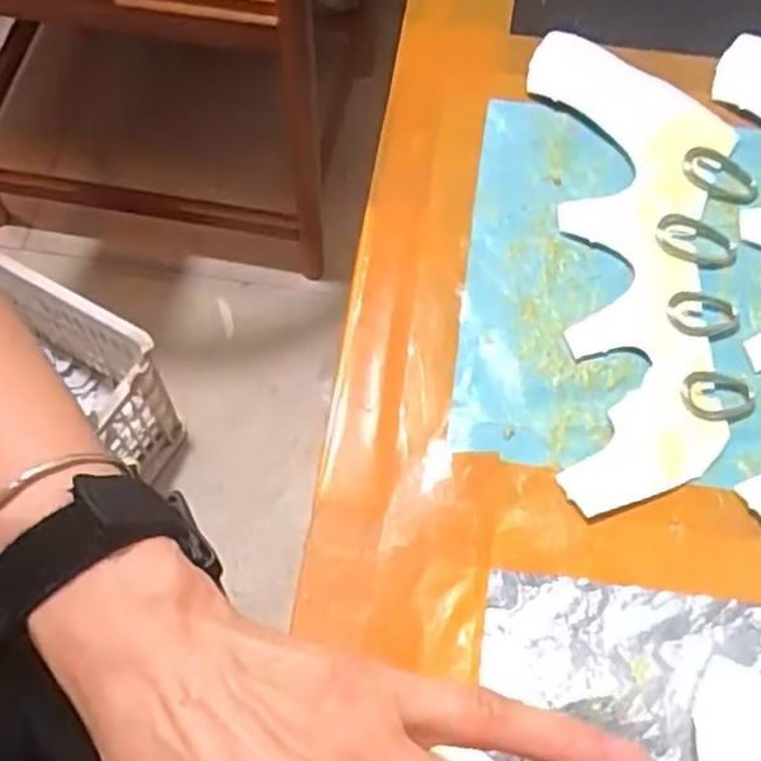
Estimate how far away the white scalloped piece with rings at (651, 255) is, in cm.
33.5
